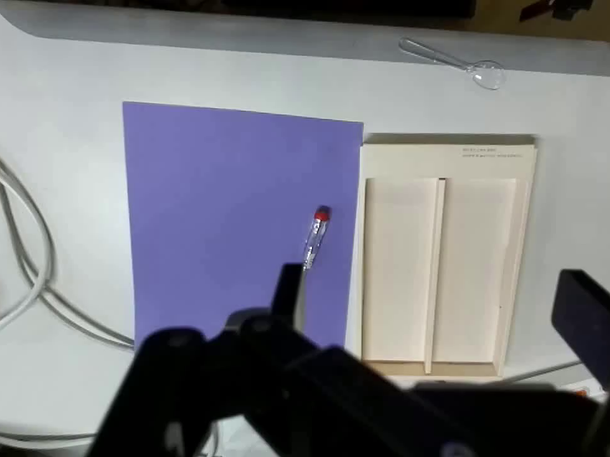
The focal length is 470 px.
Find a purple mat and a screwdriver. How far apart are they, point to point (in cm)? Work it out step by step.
Purple mat: at (222, 190), depth: about 52.6 cm
Screwdriver: at (316, 243), depth: about 54.1 cm
Offset in the image plane: about 12.1 cm
Depth offset = 54.1 - 52.6 = 1.5 cm
Total distance = sqrt(offset in the image plane^2 + depth offset^2) = sqrt(12.1^2 + 1.5^2) = 12.2 cm
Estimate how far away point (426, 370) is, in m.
0.58
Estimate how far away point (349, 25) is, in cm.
47.7
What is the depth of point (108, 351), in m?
0.59
